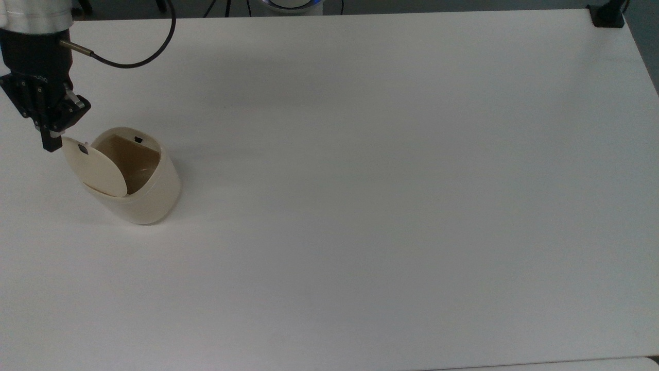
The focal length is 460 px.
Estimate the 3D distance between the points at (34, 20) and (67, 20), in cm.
3.9
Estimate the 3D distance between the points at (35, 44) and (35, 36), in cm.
2.3
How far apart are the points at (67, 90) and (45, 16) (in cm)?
10.0
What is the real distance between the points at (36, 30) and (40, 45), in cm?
2.1
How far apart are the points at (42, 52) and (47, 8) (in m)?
0.05
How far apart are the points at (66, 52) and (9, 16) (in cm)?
7.3
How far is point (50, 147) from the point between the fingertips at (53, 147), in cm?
1.5
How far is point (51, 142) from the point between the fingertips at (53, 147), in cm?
1.7
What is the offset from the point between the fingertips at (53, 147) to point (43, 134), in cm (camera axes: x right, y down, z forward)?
0.1, -1.6, -2.5
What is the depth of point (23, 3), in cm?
49.4
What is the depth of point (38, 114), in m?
0.61
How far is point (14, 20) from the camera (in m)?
0.50
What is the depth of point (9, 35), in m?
0.53
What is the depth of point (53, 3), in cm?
51.2
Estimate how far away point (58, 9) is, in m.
0.52
